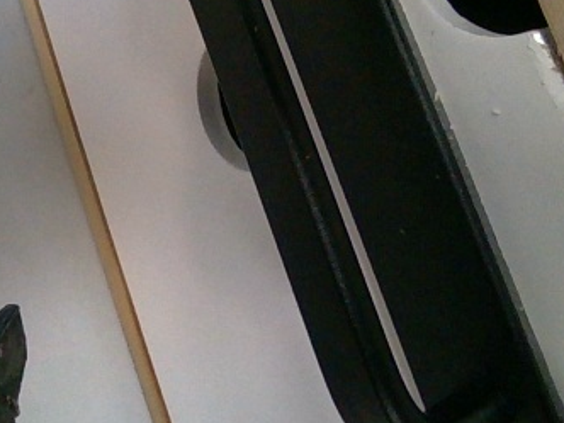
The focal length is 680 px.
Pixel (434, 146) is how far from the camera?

Around 133mm

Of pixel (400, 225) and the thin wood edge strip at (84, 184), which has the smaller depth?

Pixel (400, 225)

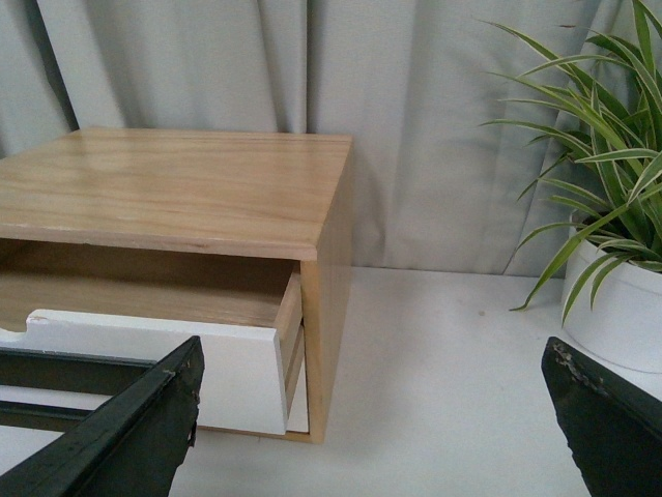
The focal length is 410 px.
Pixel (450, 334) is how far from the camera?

Around 496mm

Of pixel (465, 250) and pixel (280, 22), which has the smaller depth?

Pixel (280, 22)

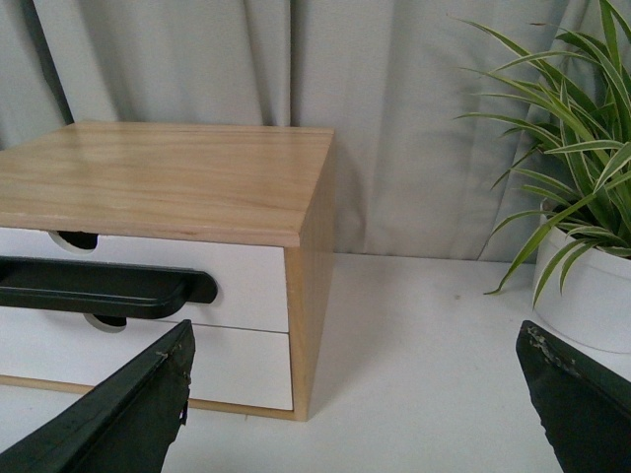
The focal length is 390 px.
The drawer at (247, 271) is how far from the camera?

Around 280mm

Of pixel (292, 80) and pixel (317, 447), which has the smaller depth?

Pixel (317, 447)

